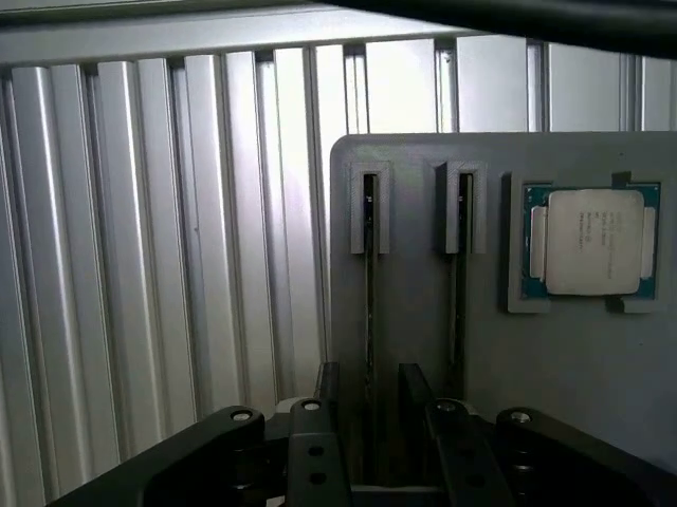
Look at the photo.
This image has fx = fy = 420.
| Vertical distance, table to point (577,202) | 2.3 centimetres. |
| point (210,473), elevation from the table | 10.7 centimetres. |
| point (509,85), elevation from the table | 0.0 centimetres. |
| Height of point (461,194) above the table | 2.9 centimetres. |
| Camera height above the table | 19.1 centimetres. |
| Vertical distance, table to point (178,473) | 11.4 centimetres. |
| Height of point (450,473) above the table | 11.7 centimetres. |
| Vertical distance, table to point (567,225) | 2.3 centimetres. |
